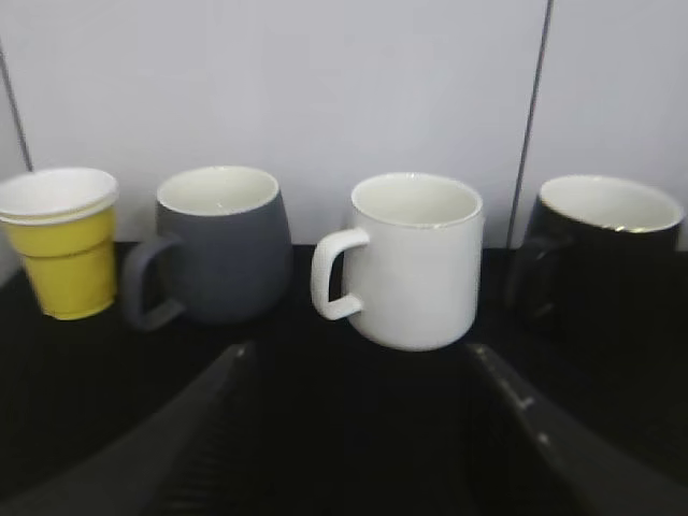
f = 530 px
The depth of point (287,298) is 0.36 metres.
Point (12,337) sits 0.32 metres from the camera.
The distance between the lens and point (684,154) is 0.42 metres.
Checking point (47,466) against point (492,173), the one with less depth is point (47,466).
